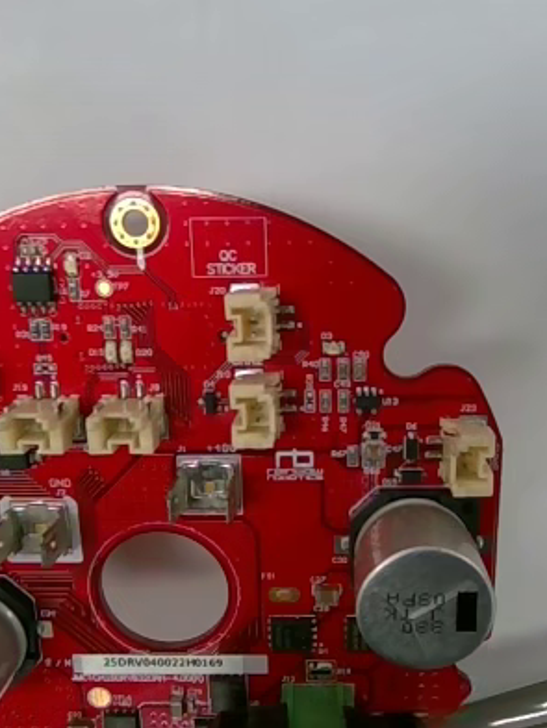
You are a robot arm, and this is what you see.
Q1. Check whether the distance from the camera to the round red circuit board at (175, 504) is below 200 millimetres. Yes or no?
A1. yes

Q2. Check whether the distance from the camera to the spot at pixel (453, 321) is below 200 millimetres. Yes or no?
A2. yes

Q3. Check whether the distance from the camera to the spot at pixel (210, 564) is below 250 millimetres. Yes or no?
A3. yes

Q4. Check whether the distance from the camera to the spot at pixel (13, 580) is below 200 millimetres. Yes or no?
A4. yes

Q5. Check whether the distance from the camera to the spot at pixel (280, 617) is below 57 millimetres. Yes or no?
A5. no

